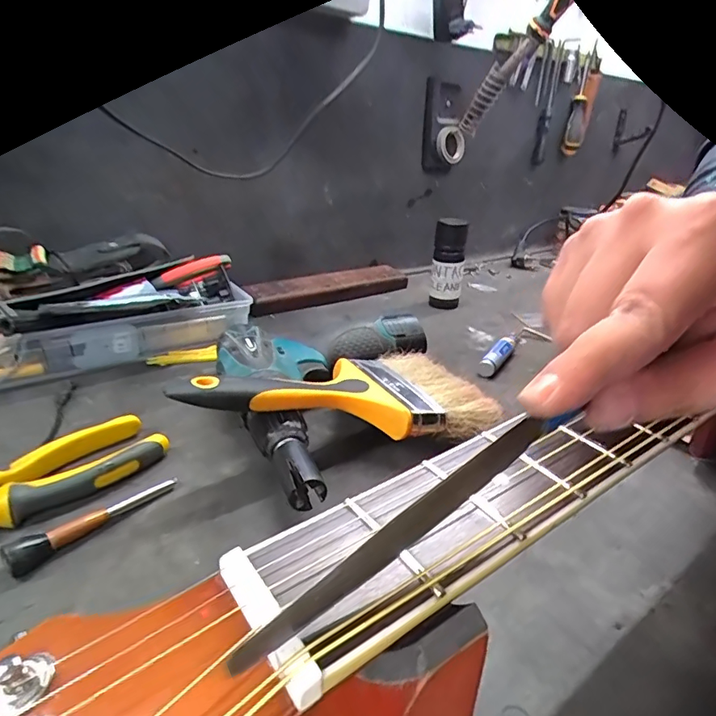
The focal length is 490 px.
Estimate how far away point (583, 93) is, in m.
0.844
